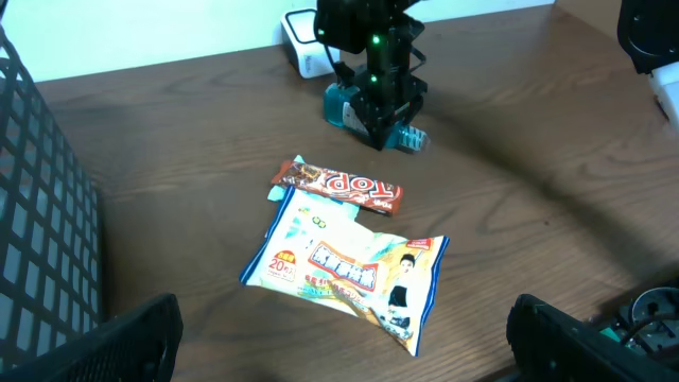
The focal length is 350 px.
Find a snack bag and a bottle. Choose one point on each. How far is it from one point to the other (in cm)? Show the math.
Snack bag: pixel (362, 271), depth: about 40.1 cm
Bottle: pixel (408, 139), depth: about 55.0 cm
Offset across the image: about 19.4 cm
Depth offset = 55.0 - 40.1 = 14.9 cm
Distance = sqrt(offset across the image^2 + depth offset^2) = sqrt(19.4^2 + 14.9^2) = 24.5 cm
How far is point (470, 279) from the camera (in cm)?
44.1
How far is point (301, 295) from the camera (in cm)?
40.9
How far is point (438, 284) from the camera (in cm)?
43.3
